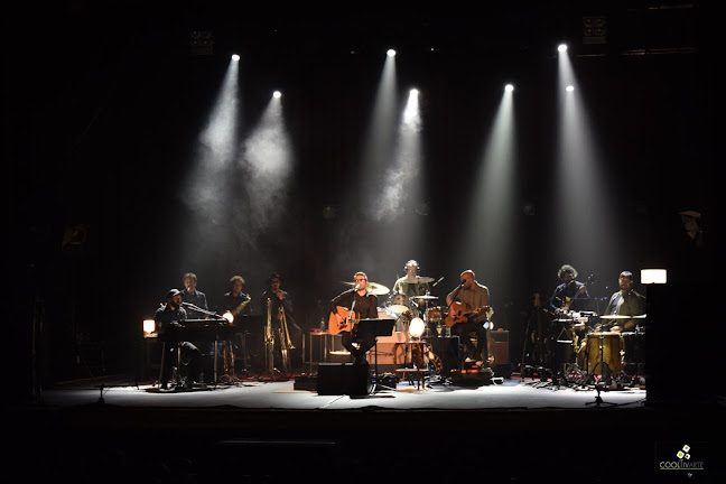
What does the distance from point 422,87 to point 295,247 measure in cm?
406

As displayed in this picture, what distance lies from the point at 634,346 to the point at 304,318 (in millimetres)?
6565

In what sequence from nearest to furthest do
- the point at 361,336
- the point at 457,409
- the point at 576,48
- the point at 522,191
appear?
the point at 457,409
the point at 361,336
the point at 576,48
the point at 522,191

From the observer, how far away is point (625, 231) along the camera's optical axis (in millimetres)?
14367

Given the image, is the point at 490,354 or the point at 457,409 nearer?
the point at 457,409

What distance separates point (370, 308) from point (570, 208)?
566cm

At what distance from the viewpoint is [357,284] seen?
11.3m

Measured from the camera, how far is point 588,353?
1043 cm

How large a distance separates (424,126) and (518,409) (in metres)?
8.27

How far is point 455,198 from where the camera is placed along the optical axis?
14.8m

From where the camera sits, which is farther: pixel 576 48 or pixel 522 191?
pixel 522 191

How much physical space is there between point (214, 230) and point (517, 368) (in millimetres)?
6546

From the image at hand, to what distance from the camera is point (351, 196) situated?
1479cm

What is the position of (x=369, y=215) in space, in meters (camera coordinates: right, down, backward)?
(0.13, -0.54, -14.87)

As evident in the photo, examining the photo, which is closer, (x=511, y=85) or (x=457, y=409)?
(x=457, y=409)

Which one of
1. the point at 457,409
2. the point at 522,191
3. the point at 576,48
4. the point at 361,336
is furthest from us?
the point at 522,191

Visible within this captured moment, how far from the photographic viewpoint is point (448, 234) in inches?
587

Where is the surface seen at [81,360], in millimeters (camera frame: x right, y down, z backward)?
(-5126, 2150, -13281)

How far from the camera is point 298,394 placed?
31.3 feet

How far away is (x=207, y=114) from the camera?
565 inches

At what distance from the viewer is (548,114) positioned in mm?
14375

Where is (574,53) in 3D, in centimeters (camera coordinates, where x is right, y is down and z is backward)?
(366, -327, -1266)

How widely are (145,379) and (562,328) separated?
22.2 feet
